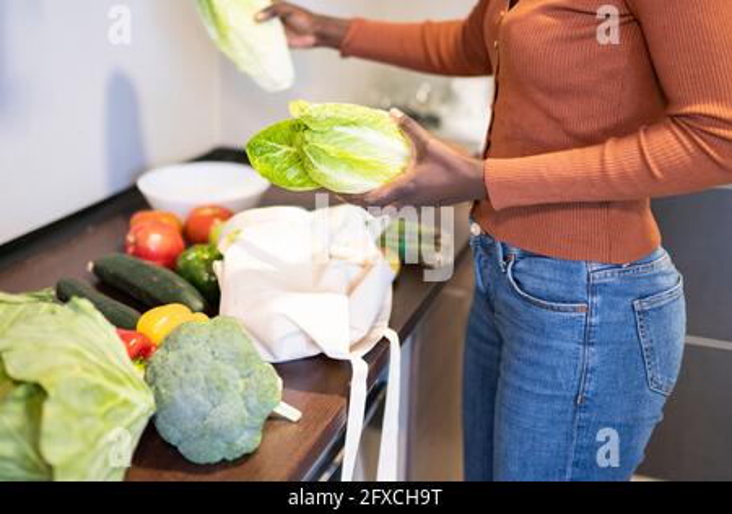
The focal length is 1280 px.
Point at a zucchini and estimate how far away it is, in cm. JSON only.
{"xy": [147, 282], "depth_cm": 187.8}
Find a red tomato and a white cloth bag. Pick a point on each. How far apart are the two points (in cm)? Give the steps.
Red tomato: at (155, 243), depth ≈ 201.8 cm
White cloth bag: at (318, 300), depth ≈ 174.7 cm
Gap in the image plane ≈ 27.9 cm
Depth gap = 201.8 − 174.7 = 27.1 cm
Total distance = √(gap in the image plane² + depth gap²) = √(27.9² + 27.1²) = 38.9 cm
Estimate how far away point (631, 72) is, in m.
1.646
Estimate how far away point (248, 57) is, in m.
2.109
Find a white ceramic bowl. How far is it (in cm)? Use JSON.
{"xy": [202, 187], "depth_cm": 234.2}
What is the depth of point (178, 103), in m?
2.443
